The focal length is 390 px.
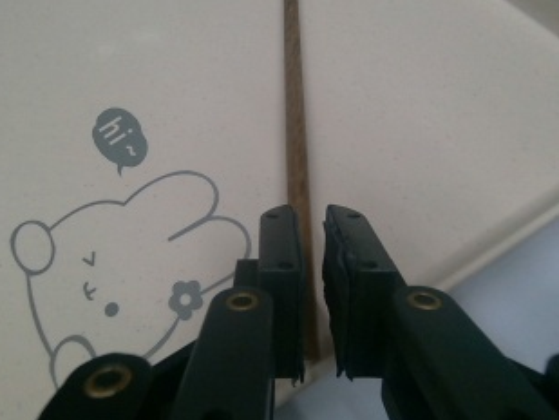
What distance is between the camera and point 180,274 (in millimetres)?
128

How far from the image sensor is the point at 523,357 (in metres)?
0.11

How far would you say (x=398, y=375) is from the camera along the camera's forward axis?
0.217ft

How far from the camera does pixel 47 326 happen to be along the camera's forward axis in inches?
4.81

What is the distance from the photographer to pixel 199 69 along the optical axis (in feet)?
0.55

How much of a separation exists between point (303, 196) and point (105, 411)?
9.4 centimetres

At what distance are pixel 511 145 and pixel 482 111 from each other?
0.02 metres

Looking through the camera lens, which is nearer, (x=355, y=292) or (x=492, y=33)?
(x=355, y=292)

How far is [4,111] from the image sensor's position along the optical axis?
0.538ft

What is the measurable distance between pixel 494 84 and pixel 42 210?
7.03 inches

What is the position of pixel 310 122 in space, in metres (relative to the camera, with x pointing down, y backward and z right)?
(-0.034, -0.152, 0.012)

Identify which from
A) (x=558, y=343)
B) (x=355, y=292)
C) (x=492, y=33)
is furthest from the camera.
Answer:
(x=492, y=33)

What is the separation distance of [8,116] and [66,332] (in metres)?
0.10

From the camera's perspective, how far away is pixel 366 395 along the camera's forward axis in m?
0.11

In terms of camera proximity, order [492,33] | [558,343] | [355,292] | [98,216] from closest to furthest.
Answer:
[355,292] → [558,343] → [98,216] → [492,33]

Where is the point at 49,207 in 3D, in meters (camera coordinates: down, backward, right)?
(-0.001, -0.142, -0.084)

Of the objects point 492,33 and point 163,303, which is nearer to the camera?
point 163,303

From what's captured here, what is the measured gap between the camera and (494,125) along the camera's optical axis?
146mm

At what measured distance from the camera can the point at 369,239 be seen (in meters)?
0.09

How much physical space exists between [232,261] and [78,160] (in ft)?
0.25

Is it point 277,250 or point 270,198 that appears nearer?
point 277,250

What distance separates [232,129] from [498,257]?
0.10 m

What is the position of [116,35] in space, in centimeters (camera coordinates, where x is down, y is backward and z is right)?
(-8.1, -18.2, -7.6)
